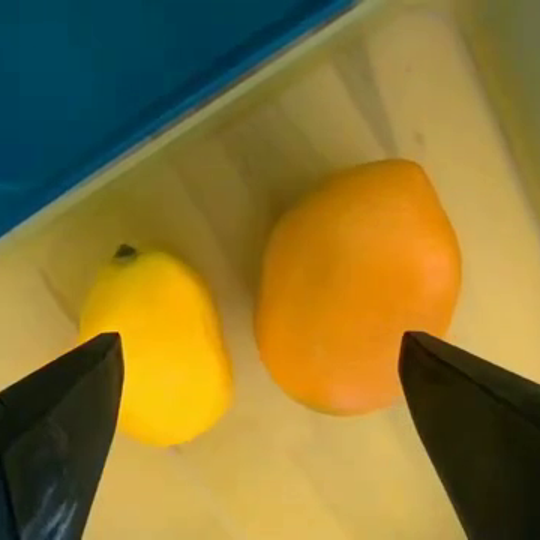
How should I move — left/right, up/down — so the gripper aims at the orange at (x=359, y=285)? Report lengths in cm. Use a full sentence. The alignment correction needed for the orange at (x=359, y=285) in the tool frame is 2.5 cm to the right and 1.0 cm up.
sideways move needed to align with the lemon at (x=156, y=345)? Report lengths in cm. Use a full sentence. The sideways correction needed to align the end effector with the lemon at (x=156, y=345) is 2.9 cm to the left.
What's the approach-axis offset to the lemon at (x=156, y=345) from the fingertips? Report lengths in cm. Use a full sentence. Ignoring sideways offset, the lemon at (x=156, y=345) is ahead of the fingertips along the approach axis by 2.8 cm.
